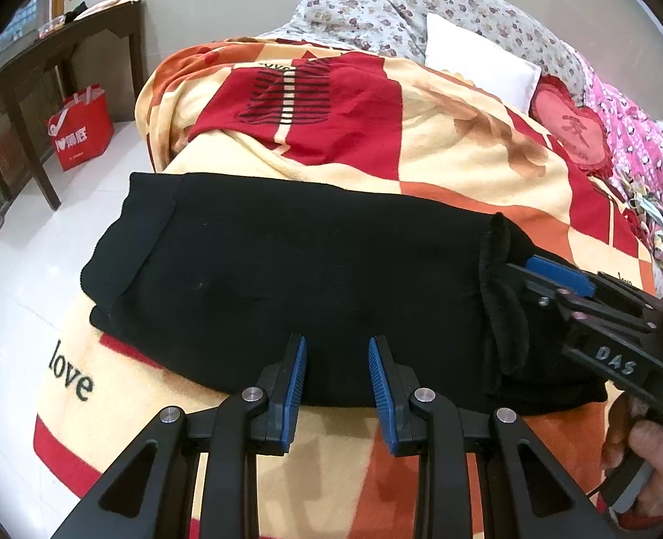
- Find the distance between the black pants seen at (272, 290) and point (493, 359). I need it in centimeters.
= 13.6
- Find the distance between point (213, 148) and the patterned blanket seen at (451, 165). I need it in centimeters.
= 24.7
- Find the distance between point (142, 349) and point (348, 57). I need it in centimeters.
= 40.0
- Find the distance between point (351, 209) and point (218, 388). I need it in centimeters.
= 13.7
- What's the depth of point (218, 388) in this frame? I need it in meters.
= 0.124
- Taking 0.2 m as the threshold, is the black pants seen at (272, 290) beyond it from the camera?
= No.
